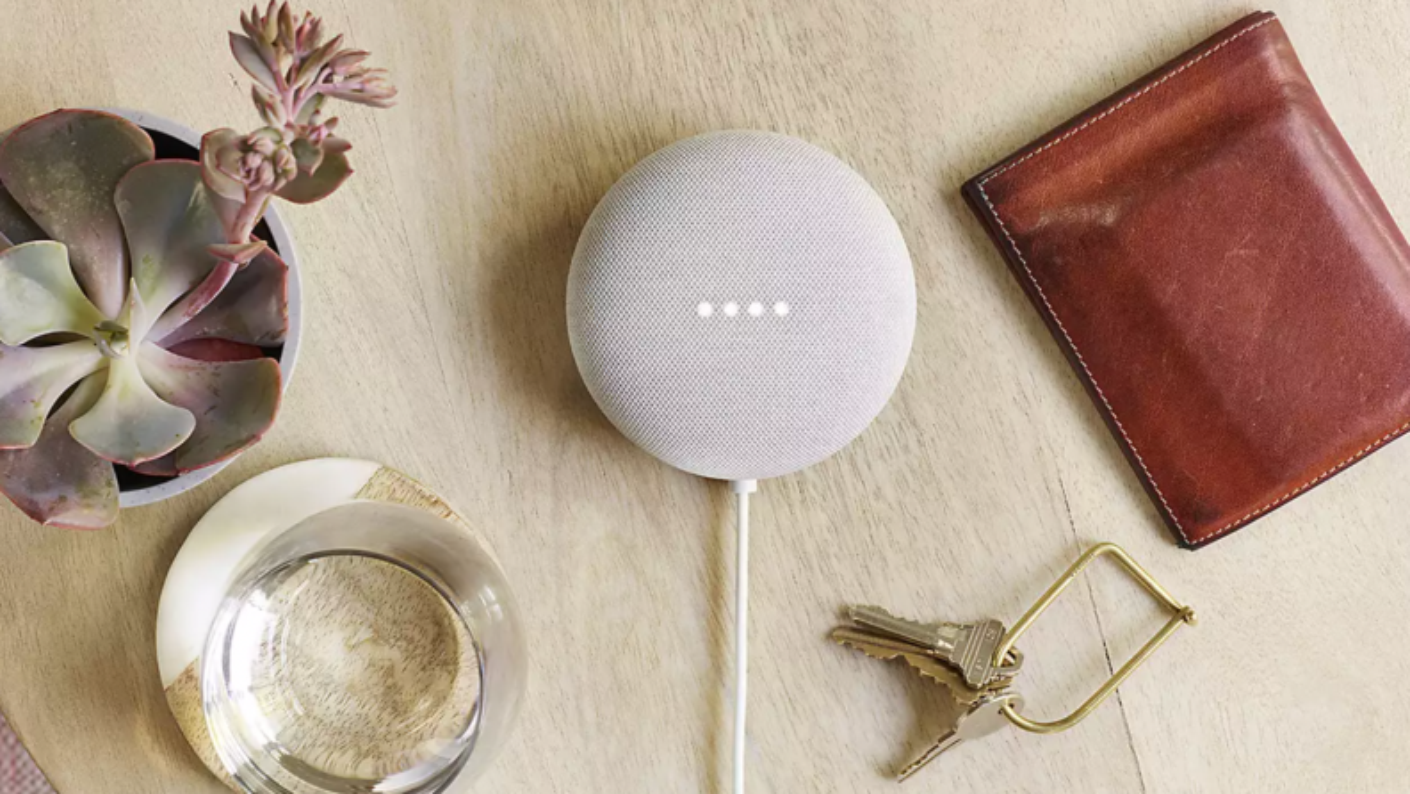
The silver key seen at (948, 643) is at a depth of 504 mm.
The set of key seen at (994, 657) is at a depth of 505 mm.
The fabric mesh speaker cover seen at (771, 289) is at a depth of 472 mm.
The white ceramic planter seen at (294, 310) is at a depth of 463 mm.
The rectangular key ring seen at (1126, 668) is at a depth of 513 mm.
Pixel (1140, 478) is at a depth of 515 mm.
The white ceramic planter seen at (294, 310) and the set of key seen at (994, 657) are 223 mm apart.
